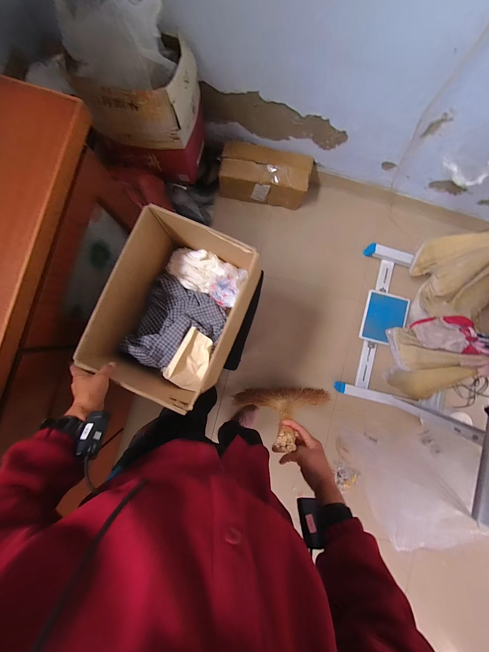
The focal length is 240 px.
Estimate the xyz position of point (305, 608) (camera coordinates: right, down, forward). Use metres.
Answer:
(0.054, 0.252, 0.216)

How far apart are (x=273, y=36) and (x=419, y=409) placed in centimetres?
148.5

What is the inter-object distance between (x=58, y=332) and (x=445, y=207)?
167.8 cm

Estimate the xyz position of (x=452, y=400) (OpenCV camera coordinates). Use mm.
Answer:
(1124, 400, 1283)

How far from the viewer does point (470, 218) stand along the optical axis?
113.8 cm

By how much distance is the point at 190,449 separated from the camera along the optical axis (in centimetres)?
45.6

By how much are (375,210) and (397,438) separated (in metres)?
1.10

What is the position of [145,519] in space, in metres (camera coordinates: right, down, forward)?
(-0.085, 0.166, 0.206)

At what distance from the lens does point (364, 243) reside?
125.0cm

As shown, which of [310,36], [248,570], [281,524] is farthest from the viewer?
[310,36]

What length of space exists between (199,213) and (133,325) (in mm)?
781

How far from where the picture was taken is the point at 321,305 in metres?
1.28

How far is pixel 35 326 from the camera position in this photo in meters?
0.47

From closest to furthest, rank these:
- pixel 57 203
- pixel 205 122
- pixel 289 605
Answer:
1. pixel 289 605
2. pixel 57 203
3. pixel 205 122

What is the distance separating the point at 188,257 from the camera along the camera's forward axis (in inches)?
26.29

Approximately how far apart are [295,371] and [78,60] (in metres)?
1.41

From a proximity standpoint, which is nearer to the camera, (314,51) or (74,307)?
(74,307)

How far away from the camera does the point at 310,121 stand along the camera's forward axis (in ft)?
3.12

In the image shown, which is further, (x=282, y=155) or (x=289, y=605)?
(x=282, y=155)

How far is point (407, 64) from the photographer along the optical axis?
70.8 centimetres

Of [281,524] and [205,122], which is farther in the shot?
[205,122]

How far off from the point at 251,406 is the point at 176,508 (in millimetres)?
1006

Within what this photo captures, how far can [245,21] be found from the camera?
74.7 centimetres
